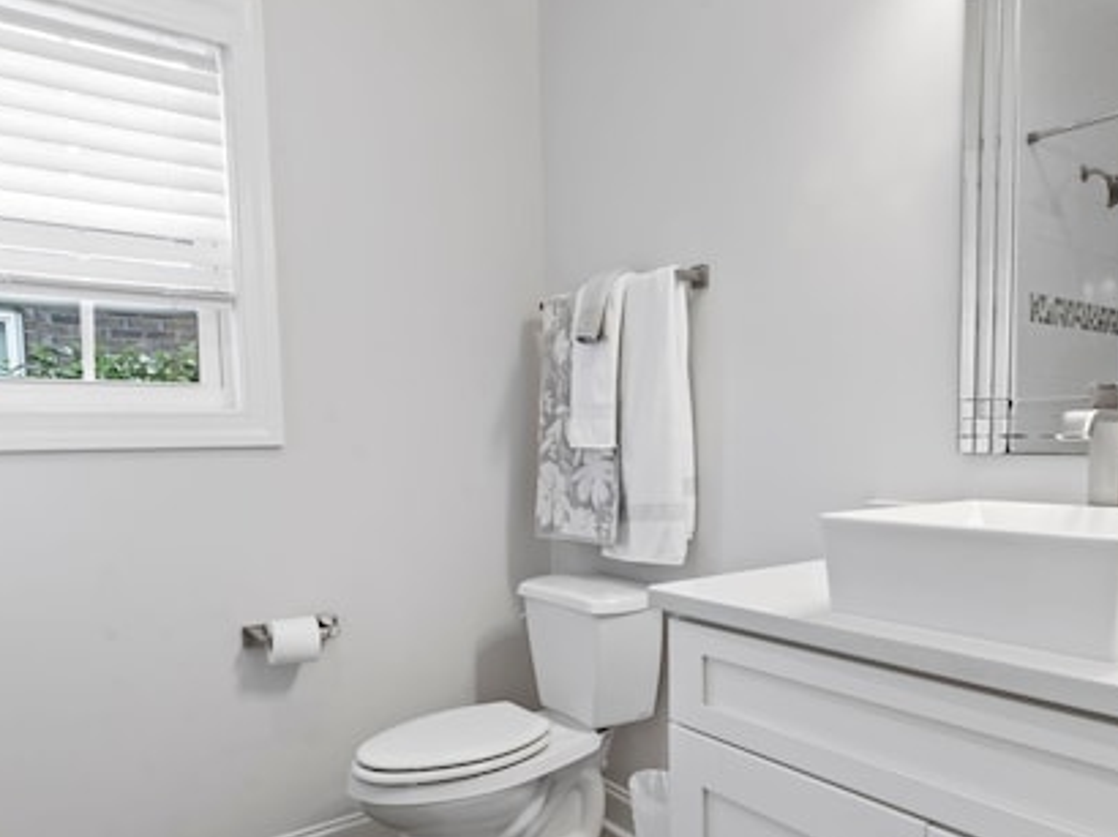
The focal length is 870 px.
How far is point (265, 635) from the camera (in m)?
2.051
